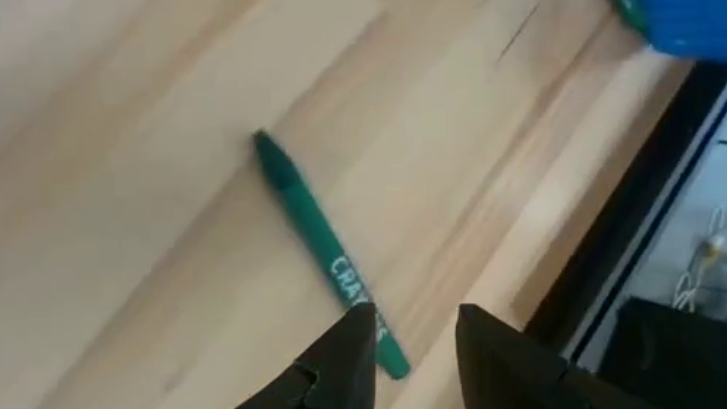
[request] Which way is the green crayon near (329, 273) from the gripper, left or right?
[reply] left
